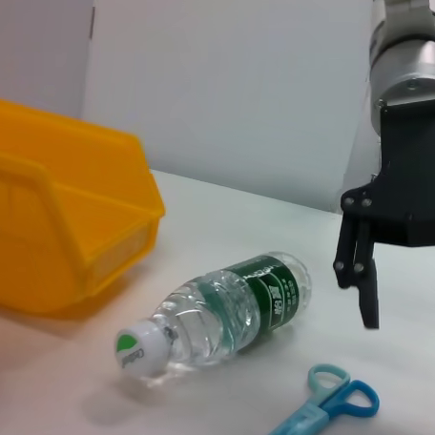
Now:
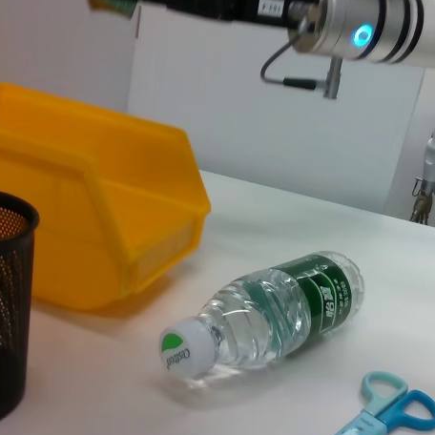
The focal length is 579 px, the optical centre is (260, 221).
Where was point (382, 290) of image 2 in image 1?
[330, 286]
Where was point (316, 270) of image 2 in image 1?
[265, 270]
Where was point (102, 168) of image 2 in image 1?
[56, 173]
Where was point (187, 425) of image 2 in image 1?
[142, 421]
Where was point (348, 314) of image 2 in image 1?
[296, 311]
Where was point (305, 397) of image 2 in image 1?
[255, 390]
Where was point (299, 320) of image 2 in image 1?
[248, 317]
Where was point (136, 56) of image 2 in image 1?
[89, 57]
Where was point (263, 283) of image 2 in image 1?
[215, 284]
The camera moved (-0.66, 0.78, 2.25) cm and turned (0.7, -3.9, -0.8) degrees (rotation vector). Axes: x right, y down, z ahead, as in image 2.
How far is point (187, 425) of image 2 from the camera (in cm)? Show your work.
Match in image 1: (142, 421)
Lens distortion: small
With the camera's turn undone = (142, 421) rotated by (-0.7, 3.9, 0.8) degrees = (179, 425)
Shift in x = 179 - 187 = -8 px, too small to triangulate
Estimated depth ≈ 32.7 cm
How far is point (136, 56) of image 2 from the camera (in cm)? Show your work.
Match in image 1: (89, 57)
Lens distortion: small
With the camera's turn undone = (89, 57) rotated by (-0.7, 3.9, 0.8) degrees = (134, 65)
Shift in y = 65 - 56 = 9 px, too small to triangulate
Estimated depth ≈ 82.8 cm
